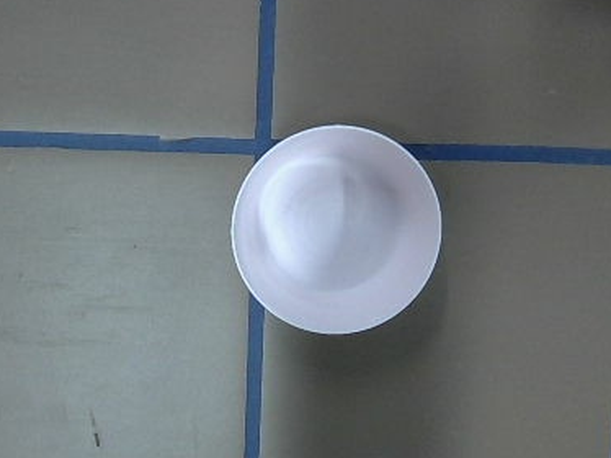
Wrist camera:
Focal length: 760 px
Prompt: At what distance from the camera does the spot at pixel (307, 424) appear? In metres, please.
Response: 0.489 meters

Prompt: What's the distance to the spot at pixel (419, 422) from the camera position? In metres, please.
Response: 0.492 meters

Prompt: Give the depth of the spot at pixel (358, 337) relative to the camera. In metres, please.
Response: 0.484 meters

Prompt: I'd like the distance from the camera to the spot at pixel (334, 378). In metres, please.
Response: 0.487 meters

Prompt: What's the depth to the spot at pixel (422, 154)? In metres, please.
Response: 0.473 meters

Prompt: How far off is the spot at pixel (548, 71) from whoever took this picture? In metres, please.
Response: 0.471 meters

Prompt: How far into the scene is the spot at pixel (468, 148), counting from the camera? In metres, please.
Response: 0.474 meters

